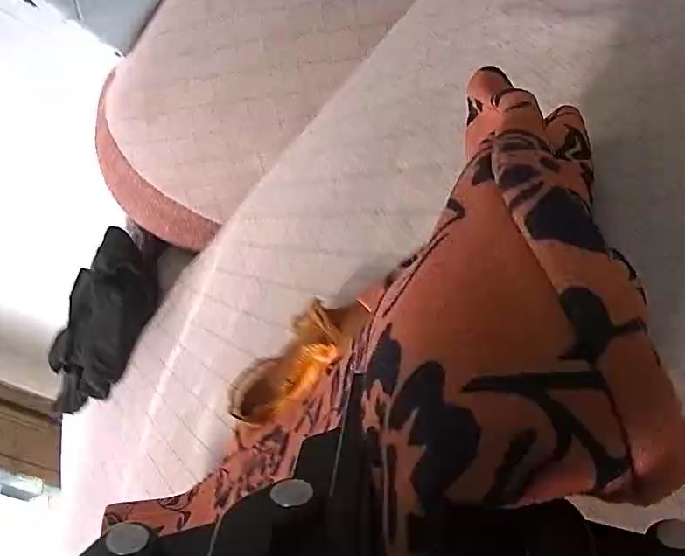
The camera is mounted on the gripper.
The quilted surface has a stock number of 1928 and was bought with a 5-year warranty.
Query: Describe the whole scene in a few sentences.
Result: A pale, pinkish quilted surface fills much of the view, with a rounded padded piece edged in darker pink at the upper left. Orange-brown fabric with dark floral shapes is in the foreground beside a shiny golden item, and a crumpled black cloth lies at the left. Black parts with round metal fasteners show along the bottom edge, and the area at the far left is very bright.
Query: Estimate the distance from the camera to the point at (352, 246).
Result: Approx. 39.1 cm.
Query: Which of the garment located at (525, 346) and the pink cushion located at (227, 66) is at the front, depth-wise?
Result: The garment.
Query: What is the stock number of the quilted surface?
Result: 1928
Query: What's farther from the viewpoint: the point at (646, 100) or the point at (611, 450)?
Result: The point at (646, 100).
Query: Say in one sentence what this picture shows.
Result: An orange-brown fabric with a dark floral pattern lies across a pale pink quilted surface, with a crumpled black cloth further away.
